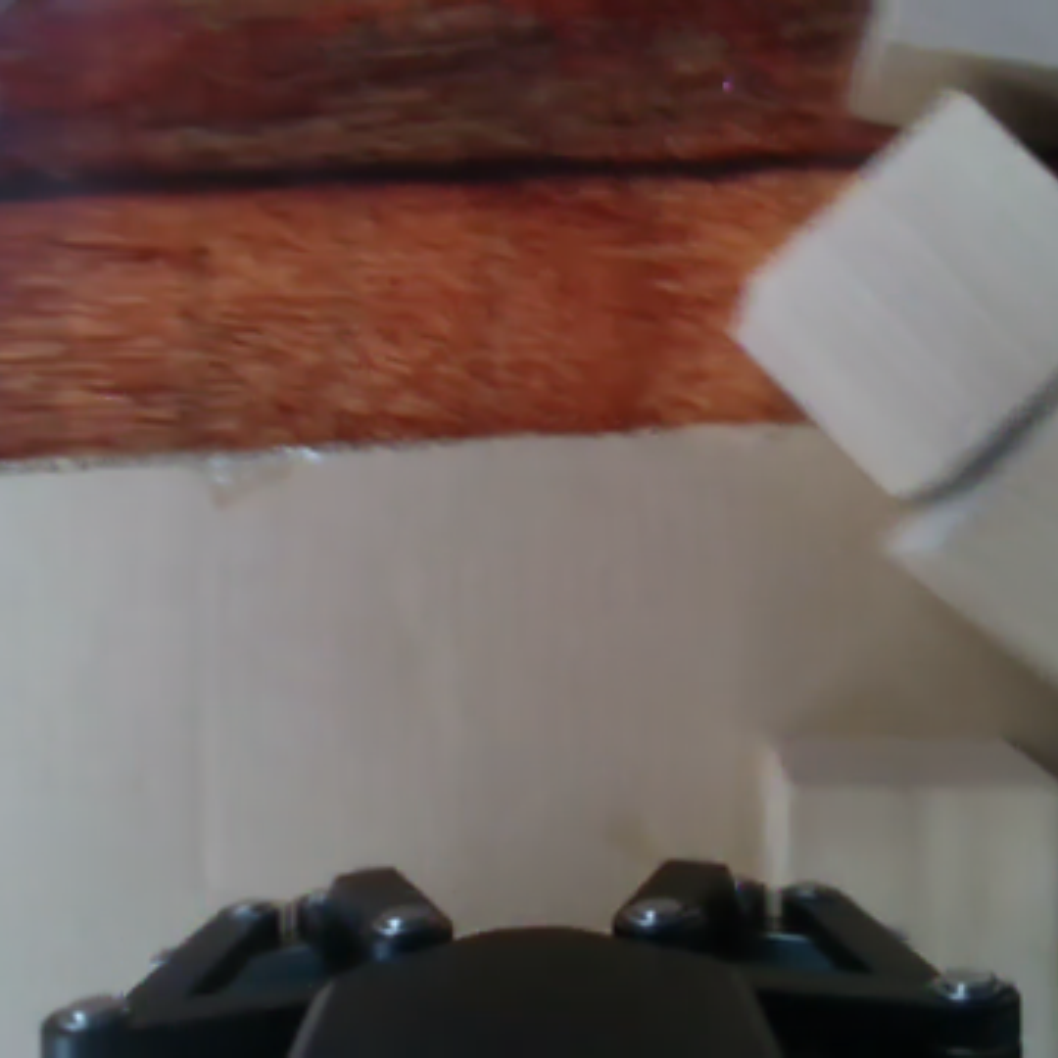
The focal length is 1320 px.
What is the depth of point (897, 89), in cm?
31.2
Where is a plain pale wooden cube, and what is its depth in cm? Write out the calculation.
Location: (953, 280)
Opposite edges: (841, 200), (1033, 398)
Span in the image = √((1033 − 841)² + (398 − 200)²) = 276 px
Real span ≈ 5.8 cm
Depth = focal length × real span / span in the image = 1320 × 5.8 / 276 = 27.7 cm
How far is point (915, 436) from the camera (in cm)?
28.6
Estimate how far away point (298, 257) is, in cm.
35.7
